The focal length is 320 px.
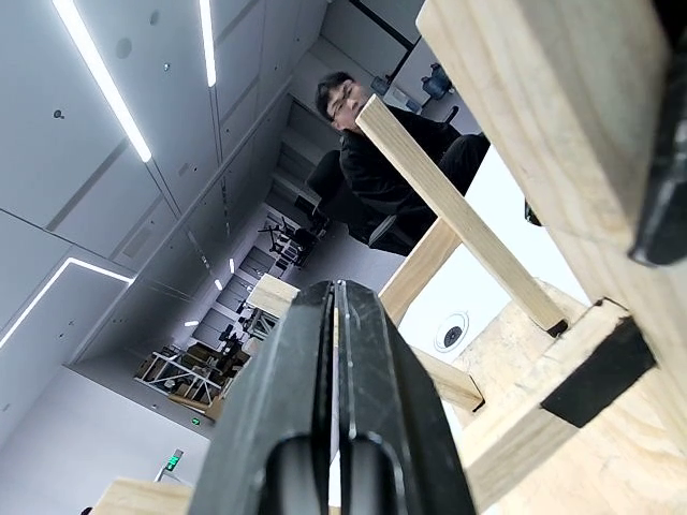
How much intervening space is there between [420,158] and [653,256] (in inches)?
6.27

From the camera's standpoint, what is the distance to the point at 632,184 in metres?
0.063

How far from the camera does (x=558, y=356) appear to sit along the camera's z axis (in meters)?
0.101

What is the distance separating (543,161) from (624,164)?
0.017m

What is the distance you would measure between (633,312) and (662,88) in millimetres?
57

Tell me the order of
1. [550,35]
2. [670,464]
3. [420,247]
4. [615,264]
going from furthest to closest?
[420,247] → [670,464] → [615,264] → [550,35]

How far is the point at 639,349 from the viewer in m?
0.092

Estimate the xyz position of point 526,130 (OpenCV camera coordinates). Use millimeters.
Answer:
(42, -33, 74)

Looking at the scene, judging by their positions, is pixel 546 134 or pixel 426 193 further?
pixel 426 193

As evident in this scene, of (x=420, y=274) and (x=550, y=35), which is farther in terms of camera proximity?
(x=420, y=274)

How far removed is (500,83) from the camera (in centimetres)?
7.0

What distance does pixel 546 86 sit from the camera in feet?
0.197

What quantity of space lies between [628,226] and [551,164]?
0.021 meters

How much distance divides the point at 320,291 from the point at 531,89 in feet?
0.203

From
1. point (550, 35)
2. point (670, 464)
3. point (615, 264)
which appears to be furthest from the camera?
point (670, 464)

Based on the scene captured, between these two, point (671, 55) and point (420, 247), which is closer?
point (671, 55)

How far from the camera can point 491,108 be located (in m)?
0.079

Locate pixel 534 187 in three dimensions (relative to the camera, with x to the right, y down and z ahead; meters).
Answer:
(0.051, -0.023, 0.086)

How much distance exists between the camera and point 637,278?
0.257ft

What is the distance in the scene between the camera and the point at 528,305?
10.11 inches

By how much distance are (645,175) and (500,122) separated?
3.2cm

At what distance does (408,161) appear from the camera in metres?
0.206

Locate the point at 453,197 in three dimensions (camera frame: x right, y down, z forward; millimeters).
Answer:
(73, -51, 215)
